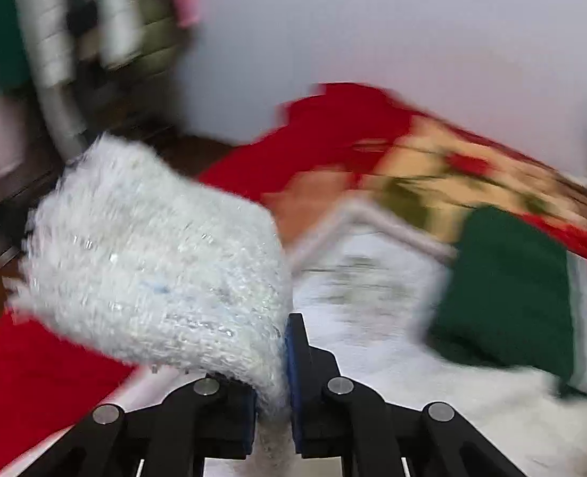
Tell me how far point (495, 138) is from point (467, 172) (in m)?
0.273

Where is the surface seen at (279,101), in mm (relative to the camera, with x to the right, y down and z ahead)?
(-44, -484, 1093)

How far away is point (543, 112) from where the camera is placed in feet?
2.190

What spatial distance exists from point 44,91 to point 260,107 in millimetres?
769

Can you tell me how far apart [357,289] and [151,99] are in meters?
1.387

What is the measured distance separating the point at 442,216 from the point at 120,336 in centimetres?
57.4

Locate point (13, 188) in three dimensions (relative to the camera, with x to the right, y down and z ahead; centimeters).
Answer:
(-105.4, -18.0, 89.5)

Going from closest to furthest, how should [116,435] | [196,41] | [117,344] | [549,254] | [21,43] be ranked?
[116,435], [117,344], [549,254], [21,43], [196,41]

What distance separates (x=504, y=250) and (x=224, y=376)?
0.459m

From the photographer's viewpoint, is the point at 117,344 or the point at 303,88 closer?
the point at 117,344

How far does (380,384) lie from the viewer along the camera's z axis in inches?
13.45

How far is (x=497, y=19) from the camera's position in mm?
582

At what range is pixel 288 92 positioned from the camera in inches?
41.53

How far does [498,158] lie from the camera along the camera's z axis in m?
0.736

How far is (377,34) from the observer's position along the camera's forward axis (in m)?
0.787

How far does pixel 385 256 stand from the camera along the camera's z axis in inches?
19.09

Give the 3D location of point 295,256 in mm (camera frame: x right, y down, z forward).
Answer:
(3, 26, 475)

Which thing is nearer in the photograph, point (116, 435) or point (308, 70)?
point (116, 435)

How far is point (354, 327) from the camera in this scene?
39.5cm

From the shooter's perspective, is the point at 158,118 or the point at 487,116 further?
the point at 158,118

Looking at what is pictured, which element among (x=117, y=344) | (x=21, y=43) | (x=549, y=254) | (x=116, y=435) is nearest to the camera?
(x=116, y=435)

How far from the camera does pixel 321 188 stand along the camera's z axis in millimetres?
595

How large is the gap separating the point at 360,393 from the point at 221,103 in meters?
1.316
